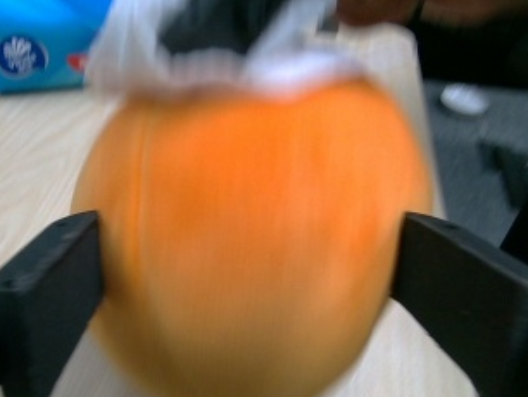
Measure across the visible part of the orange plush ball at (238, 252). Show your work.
True size: about 6.9 cm
Edge pixels: (103, 264), (397, 239)
Apparent size = sqrt((397 - 103)^2 + (264 - 239)^2) = 295 px
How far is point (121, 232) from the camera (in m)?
0.085
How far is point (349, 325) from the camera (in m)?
0.079
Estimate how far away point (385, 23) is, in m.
0.169
